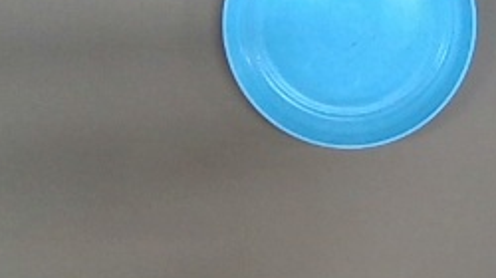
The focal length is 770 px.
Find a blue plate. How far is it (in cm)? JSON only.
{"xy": [350, 4], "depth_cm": 61.5}
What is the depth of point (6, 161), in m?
0.649
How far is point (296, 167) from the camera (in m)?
0.646
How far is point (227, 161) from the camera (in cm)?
64.6
